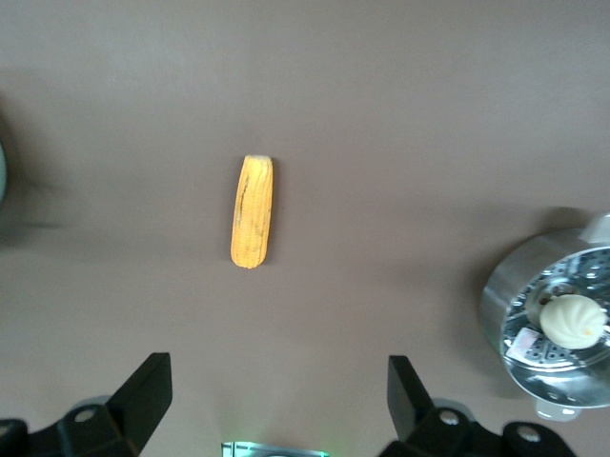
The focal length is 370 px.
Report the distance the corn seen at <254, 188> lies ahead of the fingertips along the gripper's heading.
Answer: about 12.9 in
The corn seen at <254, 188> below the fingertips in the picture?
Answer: no
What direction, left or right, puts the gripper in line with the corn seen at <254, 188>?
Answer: left
